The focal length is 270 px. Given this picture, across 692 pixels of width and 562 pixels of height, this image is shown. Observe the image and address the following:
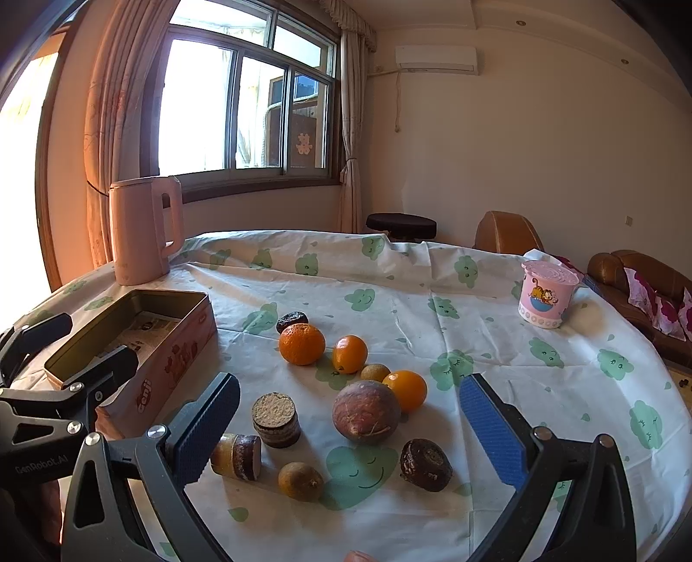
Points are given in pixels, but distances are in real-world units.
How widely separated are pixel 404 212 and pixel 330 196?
0.761 meters

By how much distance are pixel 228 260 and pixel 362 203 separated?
2.248 meters

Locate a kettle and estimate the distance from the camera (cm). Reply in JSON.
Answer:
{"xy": [143, 229], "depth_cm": 39.9}

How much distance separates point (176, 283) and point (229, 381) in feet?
1.418

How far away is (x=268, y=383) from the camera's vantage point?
9.18 inches

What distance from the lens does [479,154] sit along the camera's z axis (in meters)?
1.954

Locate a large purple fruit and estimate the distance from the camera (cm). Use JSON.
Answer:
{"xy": [366, 411], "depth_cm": 16.4}

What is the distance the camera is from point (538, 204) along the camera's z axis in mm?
1855

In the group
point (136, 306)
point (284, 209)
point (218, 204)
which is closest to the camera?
point (136, 306)

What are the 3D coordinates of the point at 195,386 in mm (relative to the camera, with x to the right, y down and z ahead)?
(-149, 86, 216)

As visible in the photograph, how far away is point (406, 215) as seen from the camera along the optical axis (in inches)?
93.30

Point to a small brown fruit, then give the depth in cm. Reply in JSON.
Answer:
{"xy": [299, 474], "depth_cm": 13.2}

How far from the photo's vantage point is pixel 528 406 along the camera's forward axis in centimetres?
20.2

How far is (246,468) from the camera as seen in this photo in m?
0.132

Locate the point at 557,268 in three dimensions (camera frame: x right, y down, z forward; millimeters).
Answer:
(350, -49, 343)

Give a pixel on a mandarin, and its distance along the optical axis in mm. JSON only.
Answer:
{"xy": [302, 344], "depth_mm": 250}

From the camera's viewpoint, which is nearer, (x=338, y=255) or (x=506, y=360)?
(x=506, y=360)

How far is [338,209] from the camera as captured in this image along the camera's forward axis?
2.433 m

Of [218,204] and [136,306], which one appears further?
[218,204]

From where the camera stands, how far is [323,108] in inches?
77.38

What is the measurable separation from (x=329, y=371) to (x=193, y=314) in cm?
16.1

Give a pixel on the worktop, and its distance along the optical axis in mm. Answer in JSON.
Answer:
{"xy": [476, 311], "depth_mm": 377}
